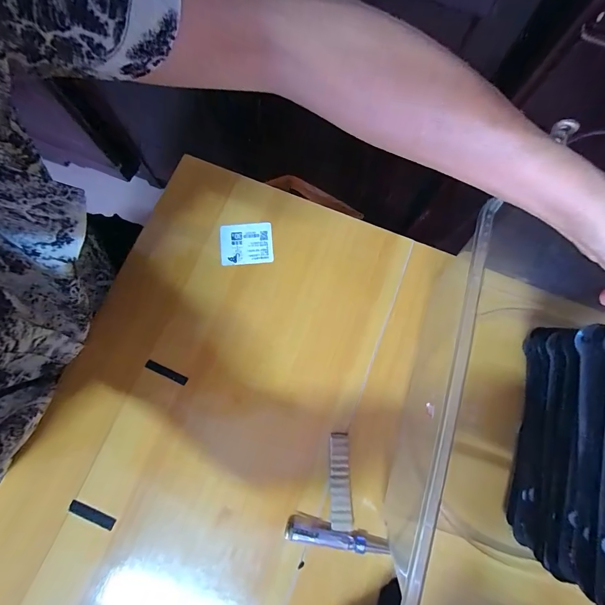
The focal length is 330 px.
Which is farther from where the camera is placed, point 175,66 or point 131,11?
point 175,66

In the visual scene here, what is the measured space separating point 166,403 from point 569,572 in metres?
0.38

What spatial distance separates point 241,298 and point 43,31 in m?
0.28

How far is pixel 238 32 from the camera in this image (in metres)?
0.18

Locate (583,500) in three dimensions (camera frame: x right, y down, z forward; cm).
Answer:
(22.6, 15.9, 26.3)

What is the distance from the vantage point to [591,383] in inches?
10.48

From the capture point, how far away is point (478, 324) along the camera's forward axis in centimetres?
35.2

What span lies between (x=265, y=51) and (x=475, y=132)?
129 mm

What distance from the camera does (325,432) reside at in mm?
335

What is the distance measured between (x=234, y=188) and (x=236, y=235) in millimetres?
62

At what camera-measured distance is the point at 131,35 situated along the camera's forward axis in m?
0.16

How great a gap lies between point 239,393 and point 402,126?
289 millimetres

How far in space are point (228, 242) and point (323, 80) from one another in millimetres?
221

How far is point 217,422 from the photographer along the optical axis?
1.106 ft

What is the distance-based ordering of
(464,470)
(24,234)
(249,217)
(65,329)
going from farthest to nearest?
(249,217) > (464,470) > (65,329) > (24,234)

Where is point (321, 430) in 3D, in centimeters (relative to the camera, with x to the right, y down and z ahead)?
(2.0, 13.2, 33.6)

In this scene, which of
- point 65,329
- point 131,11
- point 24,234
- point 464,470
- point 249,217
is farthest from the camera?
point 249,217

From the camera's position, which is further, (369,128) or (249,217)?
(249,217)

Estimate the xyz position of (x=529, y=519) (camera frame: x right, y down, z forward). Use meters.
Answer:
(0.212, 0.202, 0.304)

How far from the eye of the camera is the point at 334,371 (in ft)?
1.20

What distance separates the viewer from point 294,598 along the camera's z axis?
1.059ft

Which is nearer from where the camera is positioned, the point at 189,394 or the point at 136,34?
the point at 136,34

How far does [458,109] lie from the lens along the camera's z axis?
18.2cm
